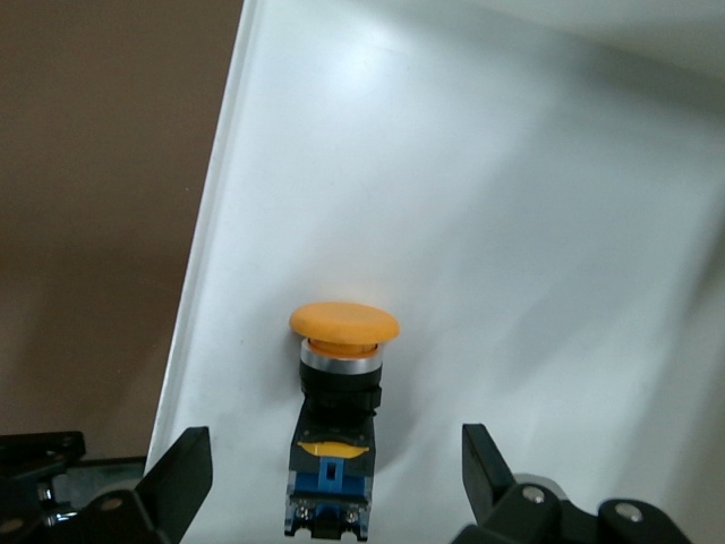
**Question:** If we only count the gripper's forward direction, how far is the button seen at <339, 387> from the fingertips?
**Answer:** Approximately 0.007 m

**Question:** Q: Based on the wrist camera image, which vertical direction must the end effector shift to point directly at the button seen at <339, 387>?
**Answer:** Up

**Question:** How far do the fingertips need to slide left or right to match up with the button seen at <339, 387>?
**Answer:** Right 0.001 m

